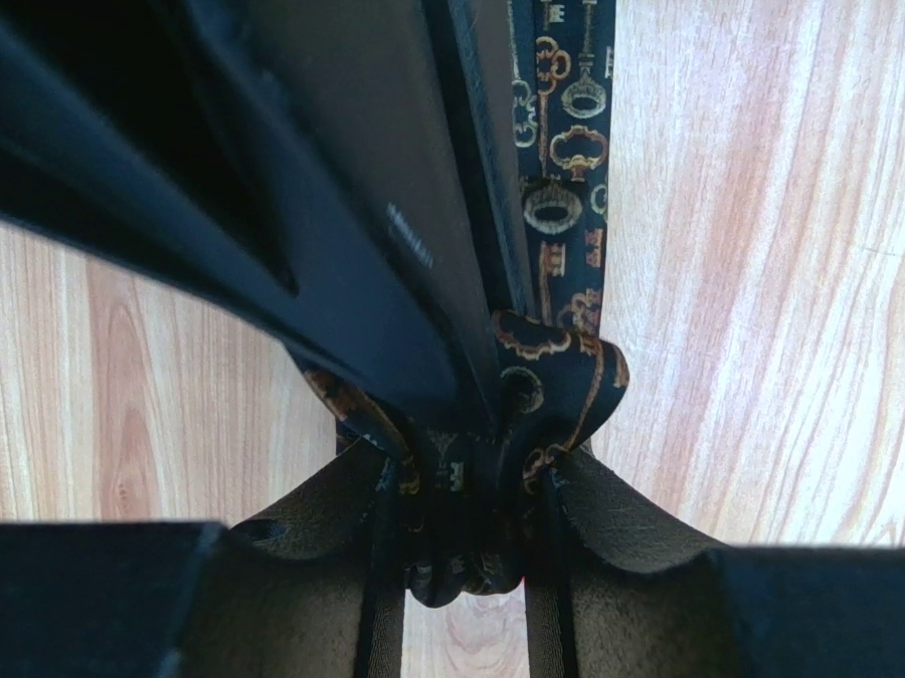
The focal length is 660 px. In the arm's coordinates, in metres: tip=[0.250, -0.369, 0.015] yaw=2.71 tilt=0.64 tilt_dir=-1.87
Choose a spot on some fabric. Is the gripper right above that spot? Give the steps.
Fabric: at (469, 475)
Going straight down, the gripper lands at: (471, 405)
Gap right in the image ≈ 0.003 m
Gap up in the image ≈ 0.003 m
Image right, in the arm's axes = (cos(yaw), sin(yaw)) = (cos(2.71), sin(2.71)) = (-0.908, 0.418)
Image up, in the arm's axes = (-sin(yaw), cos(yaw)) = (-0.418, -0.908)
Move = gap right × image right + gap up × image up = 0.003 × (-0.908, 0.418) + 0.003 × (-0.418, -0.908) = (-0.004, -0.001) m
New position = tip + move = (0.250, -0.369) + (-0.004, -0.001) = (0.246, -0.370) m
Length of the move = √((-0.004)² + (-0.001)²) = 0.004 m
Lined up (within 0.02 m)? 0.004 < 0.02, so yes
